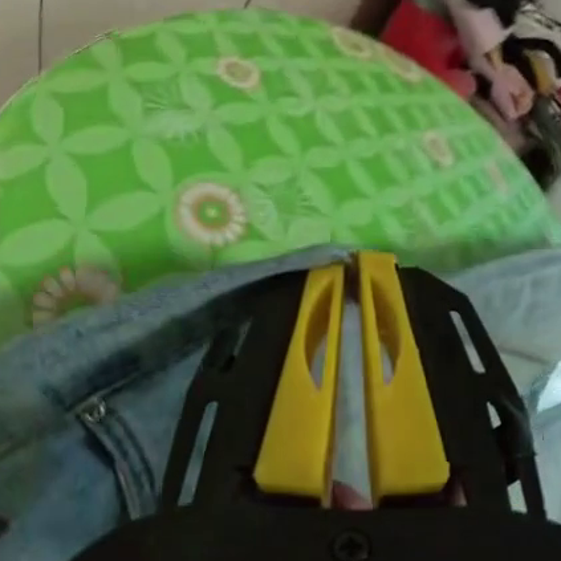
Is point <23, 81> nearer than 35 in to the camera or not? yep
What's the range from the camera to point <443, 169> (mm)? 542 mm
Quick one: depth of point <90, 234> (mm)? 269 mm
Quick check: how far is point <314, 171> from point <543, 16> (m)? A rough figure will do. 1.66 m
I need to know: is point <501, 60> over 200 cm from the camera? nope
